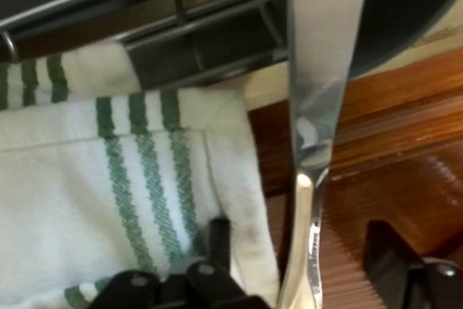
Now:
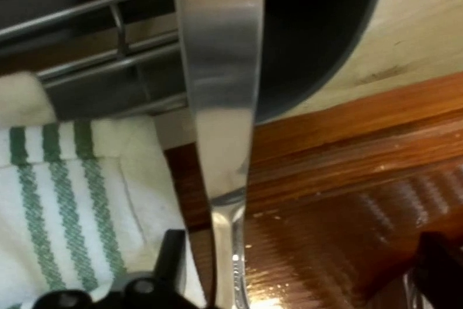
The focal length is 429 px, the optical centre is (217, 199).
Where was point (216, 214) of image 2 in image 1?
[300, 177]
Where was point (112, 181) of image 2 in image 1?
[196, 153]
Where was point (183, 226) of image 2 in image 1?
[268, 192]
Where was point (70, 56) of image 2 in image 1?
[127, 26]
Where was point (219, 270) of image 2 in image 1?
[296, 236]
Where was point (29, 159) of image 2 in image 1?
[116, 131]
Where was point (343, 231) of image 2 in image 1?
[420, 192]
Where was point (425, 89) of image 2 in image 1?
out of view
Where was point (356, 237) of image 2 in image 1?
[432, 198]
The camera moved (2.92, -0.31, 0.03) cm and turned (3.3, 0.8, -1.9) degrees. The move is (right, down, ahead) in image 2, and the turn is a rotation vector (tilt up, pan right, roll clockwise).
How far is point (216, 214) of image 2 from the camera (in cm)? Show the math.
In image 1: (300, 177)
Lens distortion: small
With the camera's turn undone = (300, 177) rotated by (-3.3, -0.8, 1.9) degrees = (294, 204)
Disparity in x = 294 − 216 = 78 px
Pixels from centre = 294 − 217 = 77 px
Depth = (focal length × move right − pixels from centre × move ahead) ÷ disparity = (429 × 2.92 − 77 × 0.03) ÷ 78 = (1252.68 − 2.31) ÷ 78 = 1250.37 ÷ 78 = 16.0 cm
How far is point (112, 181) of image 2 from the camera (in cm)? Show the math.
In image 1: (196, 153)
Lens distortion: small
With the camera's turn undone = (196, 153) rotated by (-3.3, -0.8, 1.9) degrees = (191, 177)
Disparity in x = 191 − 112 = 79 px
Pixels from centre = 191 − 217 = -26 px
Depth = (focal length × move right − pixels from centre × move ahead) ÷ disparity = (429 × 2.92 − (-26) × 0.03) ÷ 79 = (1252.68 − (-0.78)) ÷ 79 = 1253.46 ÷ 79 = 15.9 cm
